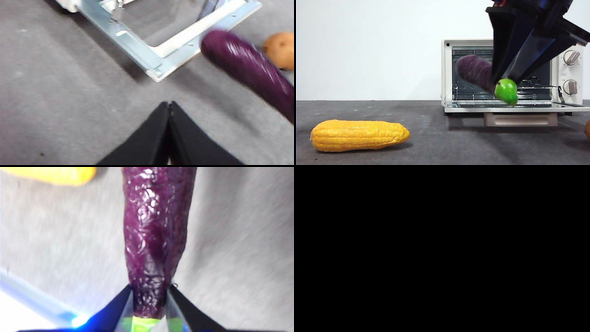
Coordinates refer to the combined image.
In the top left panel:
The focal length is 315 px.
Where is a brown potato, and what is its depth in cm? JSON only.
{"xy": [291, 51], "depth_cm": 50.3}
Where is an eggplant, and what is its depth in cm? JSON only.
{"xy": [254, 69], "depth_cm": 34.8}
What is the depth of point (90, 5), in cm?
43.4
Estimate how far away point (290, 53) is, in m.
0.503
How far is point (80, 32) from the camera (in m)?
0.454
